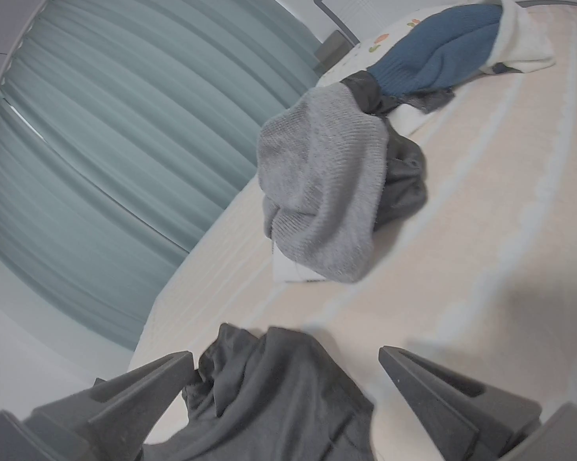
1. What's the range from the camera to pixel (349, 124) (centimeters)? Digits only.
15.2
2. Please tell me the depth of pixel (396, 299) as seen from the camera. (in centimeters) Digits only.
12.6
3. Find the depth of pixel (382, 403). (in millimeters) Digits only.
85
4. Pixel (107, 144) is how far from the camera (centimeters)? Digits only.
100.9
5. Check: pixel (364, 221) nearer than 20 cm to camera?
yes
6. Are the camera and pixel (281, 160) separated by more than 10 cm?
yes
